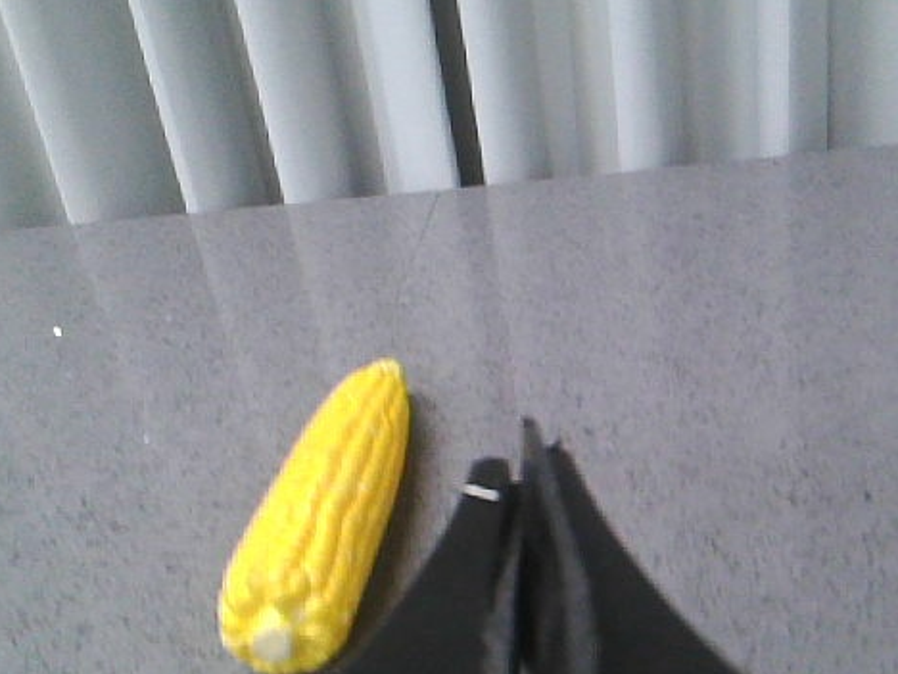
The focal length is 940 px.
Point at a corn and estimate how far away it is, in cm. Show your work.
Location: (321, 513)
Opposite edges: (266, 495), (384, 538)
Size in the image = √((384 - 266)² + (538 - 495)²) = 126 px
Physical size ≈ 4.8 cm
Depth = focal length · physical size / size in the image = 940 · 4.8 / 126 = 35.8 cm
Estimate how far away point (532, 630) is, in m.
0.093
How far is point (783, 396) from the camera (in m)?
0.458
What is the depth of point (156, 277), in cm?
69.7
